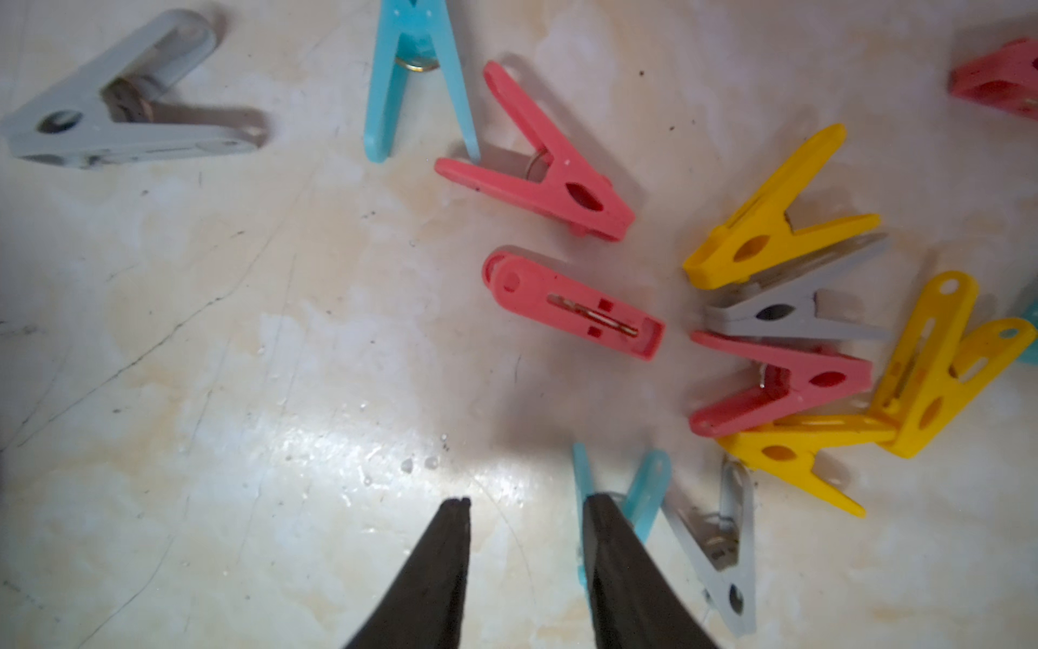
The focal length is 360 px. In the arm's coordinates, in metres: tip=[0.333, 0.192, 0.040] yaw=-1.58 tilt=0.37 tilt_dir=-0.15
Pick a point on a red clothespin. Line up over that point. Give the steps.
Red clothespin: at (574, 197)
Where the gripper would land: (531, 471)
Offset right in the image ~ 0.010 m
Offset up in the image ~ 0.083 m
Image right, in the arm's axes = (cos(yaw), sin(yaw)) = (cos(-1.58), sin(-1.58)) = (-0.009, -1.000)
Image up, in the arm's axes = (-sin(yaw), cos(yaw)) = (1.000, -0.009)
Move = offset right * image right + offset up * image up = 0.010 * (-0.009, -1.000) + 0.083 * (1.000, -0.009) = (0.083, -0.011) m
Target = tip + move = (0.333, 0.192) + (0.083, -0.011) = (0.416, 0.181) m
Length of the move = sqrt(0.083**2 + (-0.011)**2) = 0.084 m
Lined up before the move (within 0.02 m)? 0.084 >= 0.02, so no
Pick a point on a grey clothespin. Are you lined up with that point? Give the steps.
Grey clothespin: at (769, 307)
Where the gripper would land: (531, 471)
Offset right in the image ~ 0.073 m
Offset up in the image ~ 0.054 m
Image right, in the arm's axes = (cos(yaw), sin(yaw)) = (cos(-1.58), sin(-1.58)) = (-0.009, -1.000)
Image up, in the arm's axes = (-sin(yaw), cos(yaw)) = (1.000, -0.009)
Move = offset right * image right + offset up * image up = 0.073 * (-0.009, -1.000) + 0.054 * (1.000, -0.009) = (0.053, -0.073) m
Target = tip + move = (0.333, 0.192) + (0.053, -0.073) = (0.386, 0.119) m
Length of the move = sqrt(0.053**2 + (-0.073)**2) = 0.090 m
Lined up (within 0.02 m)? 0.090 >= 0.02, so no
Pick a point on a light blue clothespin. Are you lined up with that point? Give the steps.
Light blue clothespin: at (416, 46)
Where the gripper would land: (531, 471)
Offset right in the image ~ -0.034 m
Offset up in the image ~ 0.119 m
Image right, in the arm's axes = (cos(yaw), sin(yaw)) = (cos(-1.58), sin(-1.58)) = (-0.009, -1.000)
Image up, in the arm's axes = (-sin(yaw), cos(yaw)) = (1.000, -0.009)
Move = offset right * image right + offset up * image up = -0.034 * (-0.009, -1.000) + 0.119 * (1.000, -0.009) = (0.119, 0.033) m
Target = tip + move = (0.333, 0.192) + (0.119, 0.033) = (0.452, 0.225) m
Length of the move = sqrt(0.119**2 + 0.033**2) = 0.123 m
Lined up (within 0.02 m)? 0.123 >= 0.02, so no
